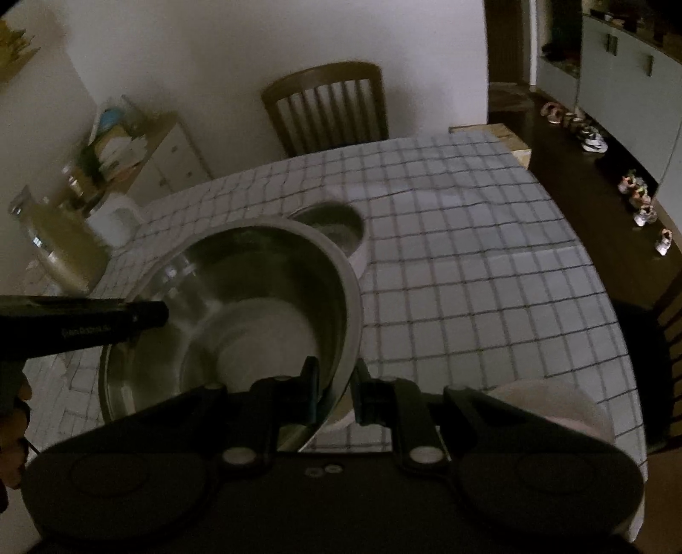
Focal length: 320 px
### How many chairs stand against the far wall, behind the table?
There is one chair against the far wall.

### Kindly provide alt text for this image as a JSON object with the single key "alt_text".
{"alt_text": "A view past a black gripper of a tilted bowl above a dining table in a dim room"}

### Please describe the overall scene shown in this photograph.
The photograph shows a dimly lit domestic room with a covered table, on which a large shiny bowl is tilted towards the camera. Black gripper parts occupy the lower foreground, and a hand is partly visible at the left edge. Wooden seating, a small cabinet and several pairs of shoes on a dark floor appear in the background.

### Tell me how far into the scene the white dish near column 567, row 409 sits, measured from the camera.
About 0.242 m from the camera.

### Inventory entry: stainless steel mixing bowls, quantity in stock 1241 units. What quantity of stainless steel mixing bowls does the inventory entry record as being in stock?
1241 units

### How far are the point at column 174, row 76 and the white dish near column 567, row 409 from each other?
Looks like 1.465 m.

### What margin of depth does the point at column 174, row 76 have over the point at column 497, row 329?
0.586 m behind.

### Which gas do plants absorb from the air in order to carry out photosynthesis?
Carbon dioxide

